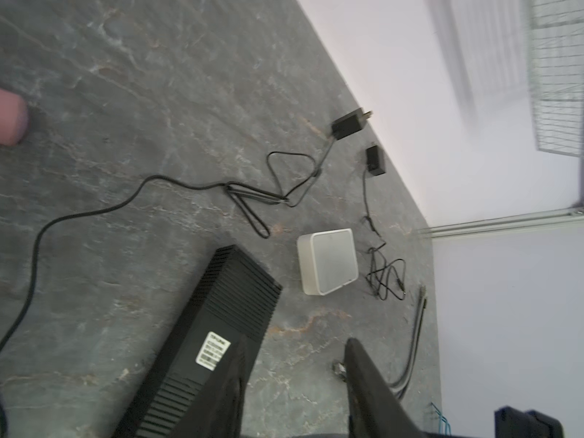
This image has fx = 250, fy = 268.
Query: Identify whichever of the spot at pixel x=211, y=212 and the spot at pixel x=145, y=333 lies farther from the camera.
Result: the spot at pixel x=211, y=212
Query: What's the distance between the spot at pixel x=44, y=83 and the spot at pixel x=47, y=43? Round it.
Result: 1 inch
Query: Measure the spot at pixel x=521, y=327 to the spot at pixel x=577, y=94, straight line. Round it.
Result: 24 inches
Query: What's the depth of the spot at pixel x=85, y=184 in this frame? Round it.
Result: 6 inches
Query: Which has more distance from the camera: the spot at pixel x=44, y=83 or the spot at pixel x=577, y=94?
Result: the spot at pixel x=577, y=94
